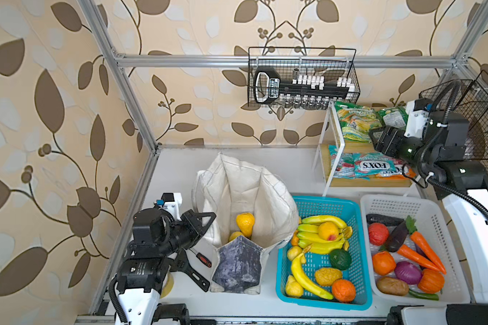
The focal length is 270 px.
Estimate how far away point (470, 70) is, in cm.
88.3
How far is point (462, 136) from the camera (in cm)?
49.5
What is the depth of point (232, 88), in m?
1.03
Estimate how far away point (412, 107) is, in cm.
61.8
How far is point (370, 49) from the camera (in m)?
0.91
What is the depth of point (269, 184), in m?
0.81
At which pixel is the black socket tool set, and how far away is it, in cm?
(304, 92), 84.8 cm
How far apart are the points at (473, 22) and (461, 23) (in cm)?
3.1
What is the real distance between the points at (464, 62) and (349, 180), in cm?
56.1
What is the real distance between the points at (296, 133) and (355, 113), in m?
0.42
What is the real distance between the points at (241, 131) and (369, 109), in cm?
56.1
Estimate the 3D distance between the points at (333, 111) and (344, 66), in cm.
21.4
